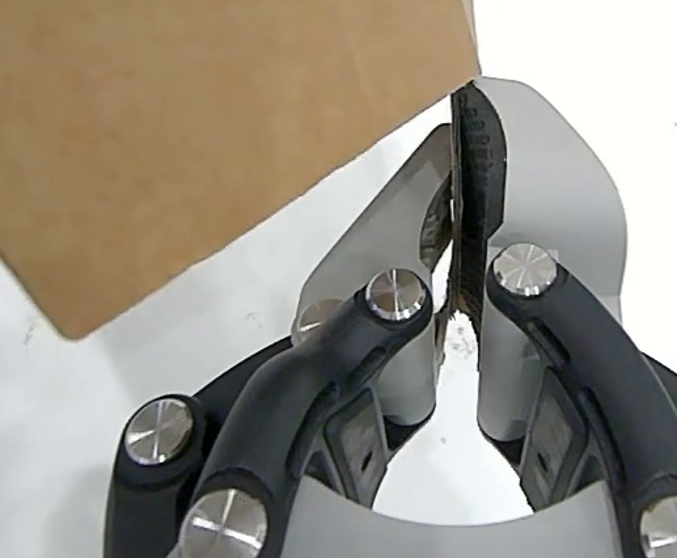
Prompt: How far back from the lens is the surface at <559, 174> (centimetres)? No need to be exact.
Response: Estimated at 9 centimetres.

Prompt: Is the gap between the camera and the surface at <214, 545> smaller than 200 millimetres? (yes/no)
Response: Yes

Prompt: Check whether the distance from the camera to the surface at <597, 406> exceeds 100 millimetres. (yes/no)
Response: No

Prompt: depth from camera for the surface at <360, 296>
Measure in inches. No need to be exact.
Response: Close to 4 inches.

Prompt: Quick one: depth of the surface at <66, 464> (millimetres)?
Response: 210 millimetres, roughly.

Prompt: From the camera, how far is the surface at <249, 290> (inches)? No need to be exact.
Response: Somewhere near 9 inches.

